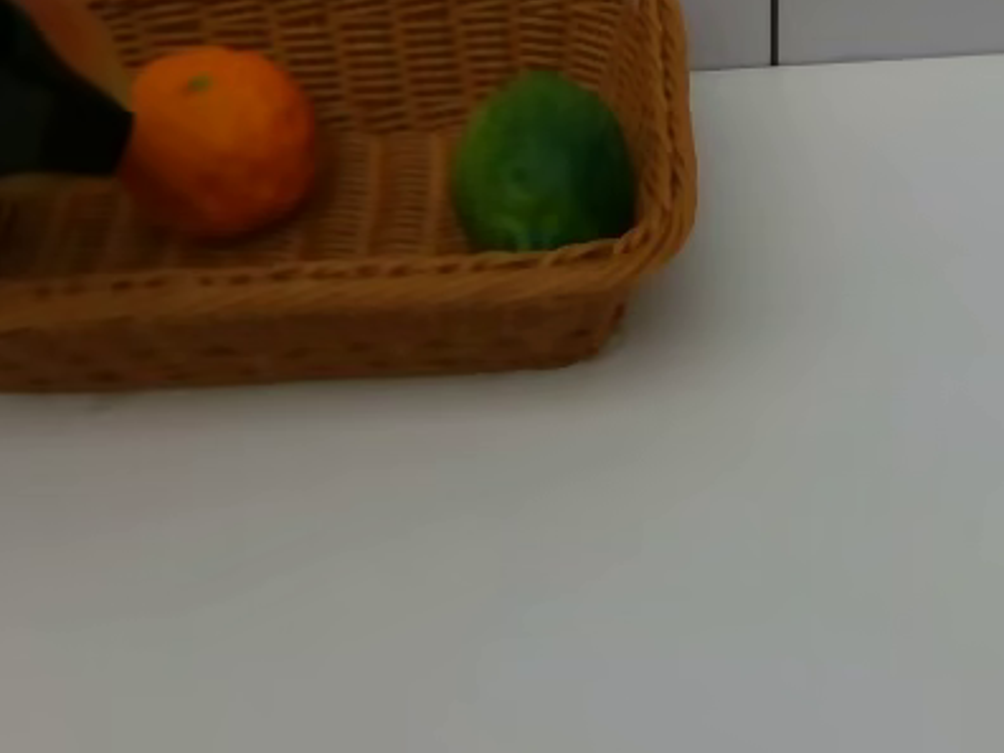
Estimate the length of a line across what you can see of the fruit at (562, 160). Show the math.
Real size ≈ 6.0 cm
Edge pixels: (455, 160), (630, 160)
Size in pixels = 630 - 455 = 175 px
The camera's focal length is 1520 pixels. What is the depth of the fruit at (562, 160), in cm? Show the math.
Depth = focal length · real size / size in pixels = 1520 · 6.0 / 175 = 52.1 cm
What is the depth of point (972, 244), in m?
0.579
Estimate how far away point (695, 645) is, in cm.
45.4
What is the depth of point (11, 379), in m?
0.526
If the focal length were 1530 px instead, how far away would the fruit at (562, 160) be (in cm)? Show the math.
Depth = focal length · real size / size in pixels = 1530 · 6.0 / 175 = 52.5 cm
